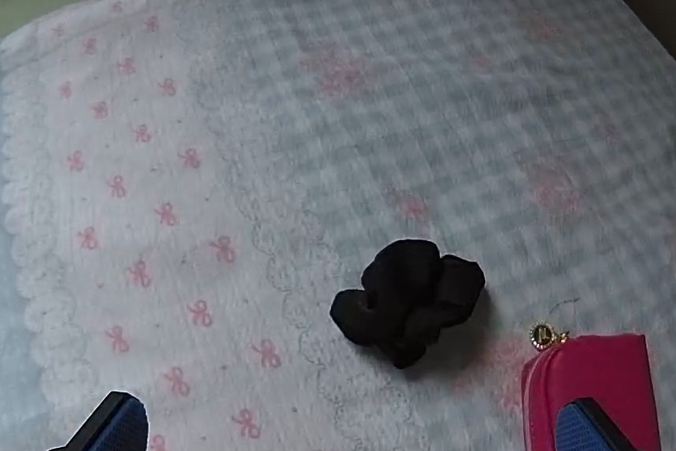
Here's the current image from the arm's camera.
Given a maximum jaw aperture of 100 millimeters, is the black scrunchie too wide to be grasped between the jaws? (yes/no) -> no
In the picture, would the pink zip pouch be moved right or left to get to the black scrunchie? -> left
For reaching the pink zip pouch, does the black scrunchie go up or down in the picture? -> down
